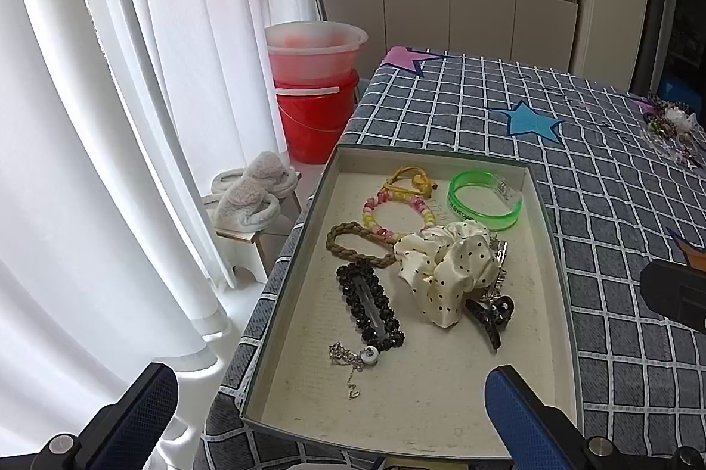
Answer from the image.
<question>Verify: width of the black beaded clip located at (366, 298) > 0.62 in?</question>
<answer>yes</answer>
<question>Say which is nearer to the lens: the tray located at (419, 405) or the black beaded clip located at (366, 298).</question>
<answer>the tray</answer>
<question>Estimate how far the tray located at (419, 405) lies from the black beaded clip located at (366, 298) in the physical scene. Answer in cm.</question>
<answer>approx. 9.1 cm</answer>
